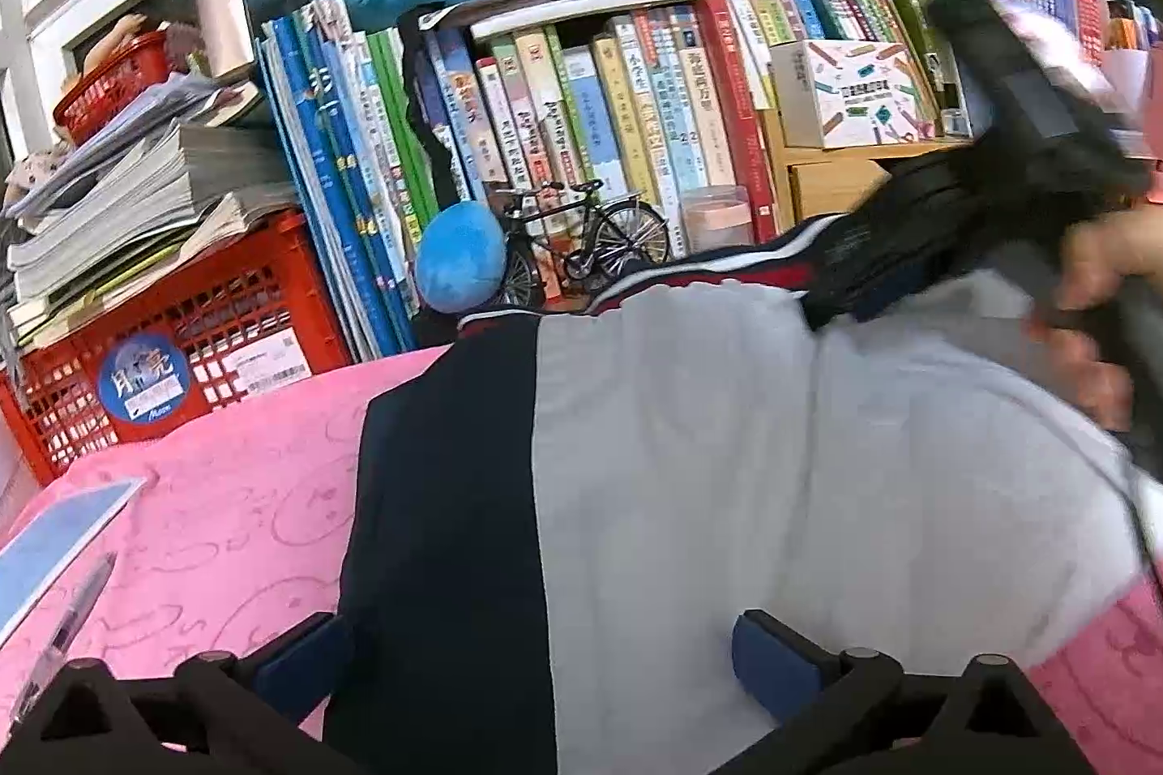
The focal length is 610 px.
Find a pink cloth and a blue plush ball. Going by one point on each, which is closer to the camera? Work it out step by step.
Pink cloth: at (233, 541), depth ≈ 26.6 cm
Blue plush ball: at (463, 245), depth ≈ 38.1 cm
Depths: 26.6 < 38.1
Answer: pink cloth
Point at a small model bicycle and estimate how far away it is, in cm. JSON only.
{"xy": [625, 233], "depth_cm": 43.6}
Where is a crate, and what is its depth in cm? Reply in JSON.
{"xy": [202, 322], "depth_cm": 39.7}
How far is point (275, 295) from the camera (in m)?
0.395
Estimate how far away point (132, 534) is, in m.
0.305
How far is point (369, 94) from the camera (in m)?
0.354
